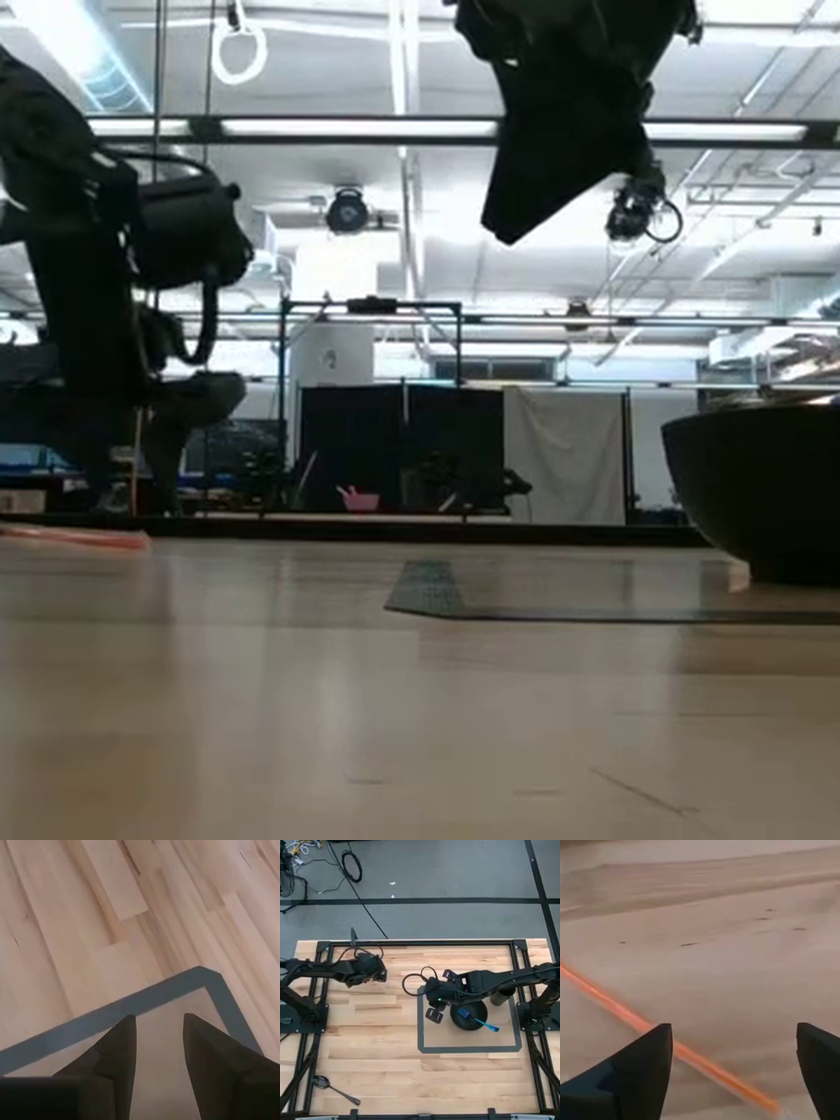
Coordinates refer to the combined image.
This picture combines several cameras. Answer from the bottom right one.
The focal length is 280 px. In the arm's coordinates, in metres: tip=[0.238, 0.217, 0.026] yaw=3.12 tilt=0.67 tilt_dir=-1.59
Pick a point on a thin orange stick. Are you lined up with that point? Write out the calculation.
Thin orange stick: at (595, 991)
Going straight down, the gripper lands at: (731, 1048)
Gap right in the picture: about -0.073 m
Gap up in the picture: about 0.030 m
Picture right, in the arm's axes = (cos(yaw), sin(yaw)) = (cos(3.12), sin(3.12)) = (-1.000, 0.022)
Picture up, in the arm's axes = (-sin(yaw), cos(yaw)) = (-0.022, -1.000)
Move = gap right * picture right + gap up * picture up = -0.073 * (-1.000, 0.022) + 0.030 * (-0.022, -1.000) = (0.072, -0.032) m
New position = tip + move = (0.238, 0.217) + (0.072, -0.032) = (0.310, 0.185) m
Length of the move = sqrt(0.072^2 + (-0.032)^2) = 0.079 m
Lined up (within 0.02 m)? 0.079 >= 0.02, so no
